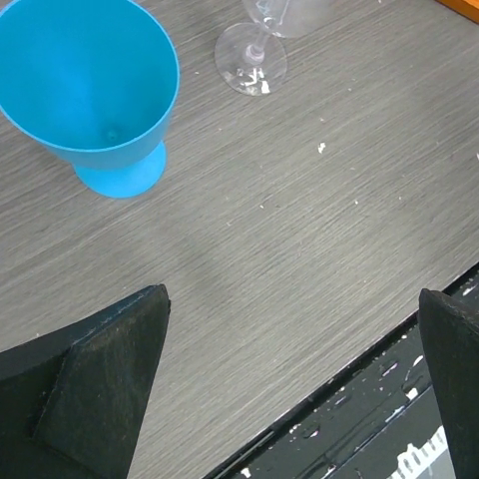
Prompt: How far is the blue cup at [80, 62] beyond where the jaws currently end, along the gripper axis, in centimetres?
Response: 17

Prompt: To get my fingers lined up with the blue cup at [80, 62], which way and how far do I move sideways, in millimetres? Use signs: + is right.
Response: -128

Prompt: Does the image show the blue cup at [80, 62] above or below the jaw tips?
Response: above

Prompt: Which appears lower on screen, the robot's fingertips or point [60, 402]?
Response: point [60, 402]

